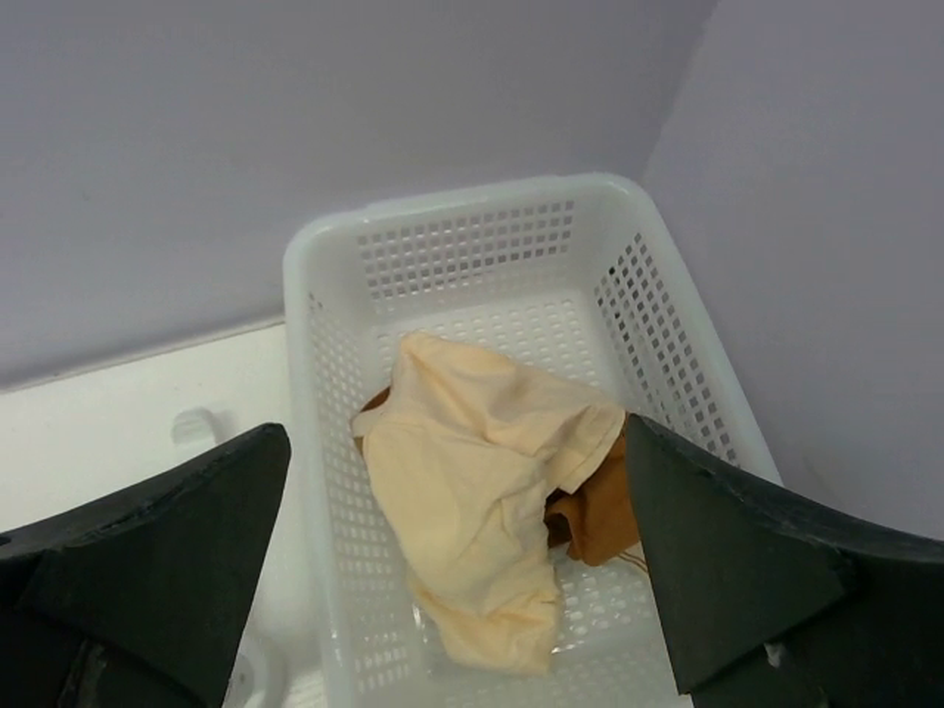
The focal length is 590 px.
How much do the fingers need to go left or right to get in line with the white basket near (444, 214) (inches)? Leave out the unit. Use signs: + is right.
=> -0.6
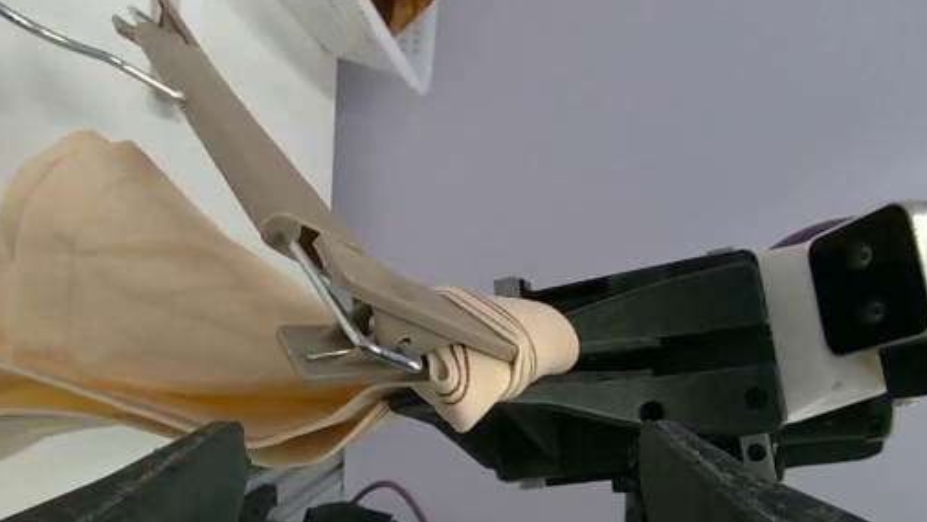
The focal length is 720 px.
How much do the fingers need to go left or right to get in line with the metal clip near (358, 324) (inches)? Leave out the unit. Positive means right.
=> -0.8
